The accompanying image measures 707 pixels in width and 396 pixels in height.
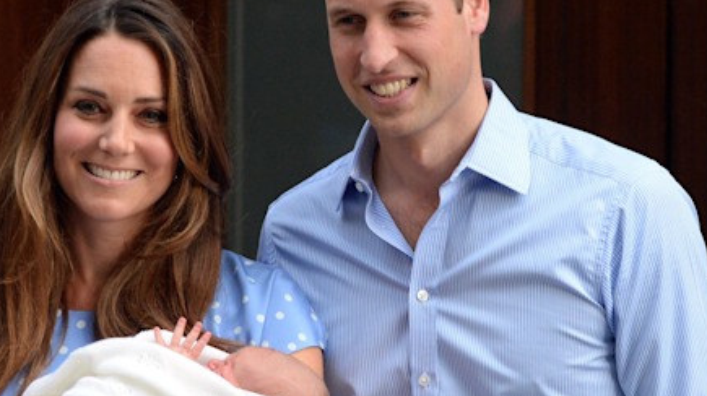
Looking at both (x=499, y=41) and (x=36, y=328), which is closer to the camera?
(x=36, y=328)

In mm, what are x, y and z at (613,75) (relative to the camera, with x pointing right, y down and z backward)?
(558, -263, -9264)

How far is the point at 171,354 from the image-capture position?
19.0ft

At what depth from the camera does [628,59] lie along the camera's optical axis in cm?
927

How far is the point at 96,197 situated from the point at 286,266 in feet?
1.80

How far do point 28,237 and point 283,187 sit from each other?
3.24 m

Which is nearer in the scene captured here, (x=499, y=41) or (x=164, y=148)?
(x=164, y=148)

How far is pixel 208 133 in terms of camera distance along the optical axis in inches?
247

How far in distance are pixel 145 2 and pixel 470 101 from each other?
0.50 meters

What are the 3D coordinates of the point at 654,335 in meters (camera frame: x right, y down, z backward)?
(0.42, 0.19, -6.05)

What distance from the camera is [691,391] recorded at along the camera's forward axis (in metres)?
6.03

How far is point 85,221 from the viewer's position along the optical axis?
6449 millimetres

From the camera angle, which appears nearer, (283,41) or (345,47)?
(345,47)

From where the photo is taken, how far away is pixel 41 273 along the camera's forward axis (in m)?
6.33

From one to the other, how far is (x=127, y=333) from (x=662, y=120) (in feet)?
10.5

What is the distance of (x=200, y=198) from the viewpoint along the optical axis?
6365mm

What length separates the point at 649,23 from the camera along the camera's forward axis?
30.3 feet

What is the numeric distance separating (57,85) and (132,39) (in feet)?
0.47

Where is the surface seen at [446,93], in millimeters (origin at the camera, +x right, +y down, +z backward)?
(134, -152, -6236)

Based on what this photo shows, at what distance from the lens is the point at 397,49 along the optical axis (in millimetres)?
6137

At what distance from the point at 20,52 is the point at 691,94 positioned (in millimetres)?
1437
